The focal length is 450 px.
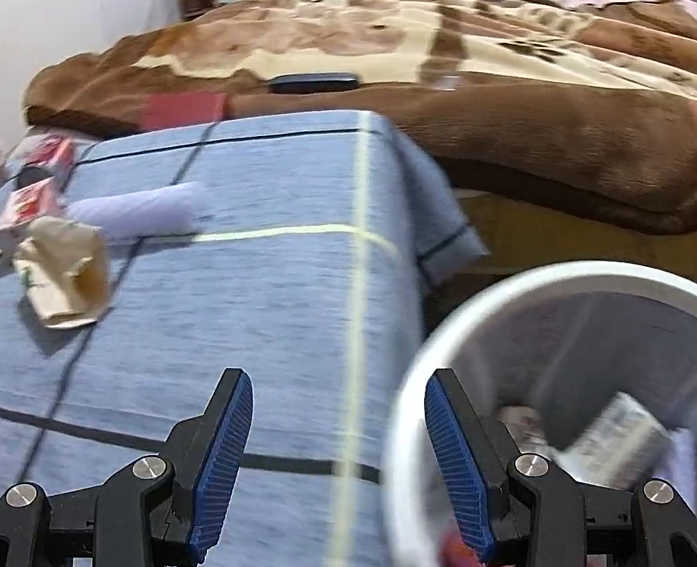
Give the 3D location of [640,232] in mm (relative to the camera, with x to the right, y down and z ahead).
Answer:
(402, -66, 520)

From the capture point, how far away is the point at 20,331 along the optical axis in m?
0.240

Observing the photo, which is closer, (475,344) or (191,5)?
(475,344)

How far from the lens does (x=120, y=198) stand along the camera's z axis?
28.5 cm

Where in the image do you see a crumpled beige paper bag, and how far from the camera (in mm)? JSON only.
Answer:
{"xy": [65, 276], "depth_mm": 243}

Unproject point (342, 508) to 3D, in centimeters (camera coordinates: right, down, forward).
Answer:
(-0.2, 8.6, 15.7)

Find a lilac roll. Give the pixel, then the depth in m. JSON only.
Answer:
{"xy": [141, 211], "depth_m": 0.279}

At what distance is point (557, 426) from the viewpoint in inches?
11.08

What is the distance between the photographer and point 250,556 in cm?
14.3

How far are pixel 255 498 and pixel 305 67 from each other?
740 millimetres

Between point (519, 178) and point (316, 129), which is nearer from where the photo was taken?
point (316, 129)

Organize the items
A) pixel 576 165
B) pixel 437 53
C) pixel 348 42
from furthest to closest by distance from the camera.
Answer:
pixel 348 42, pixel 437 53, pixel 576 165

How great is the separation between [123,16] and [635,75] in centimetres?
197.2

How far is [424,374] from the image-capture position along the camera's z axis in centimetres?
19.5

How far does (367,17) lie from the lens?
0.922 meters

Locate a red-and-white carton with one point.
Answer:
[29, 211]

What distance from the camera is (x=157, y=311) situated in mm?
244

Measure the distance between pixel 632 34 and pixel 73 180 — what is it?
43.24 inches

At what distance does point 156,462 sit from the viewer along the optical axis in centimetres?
7.7

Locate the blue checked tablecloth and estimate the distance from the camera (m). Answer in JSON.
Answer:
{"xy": [272, 298], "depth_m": 0.242}
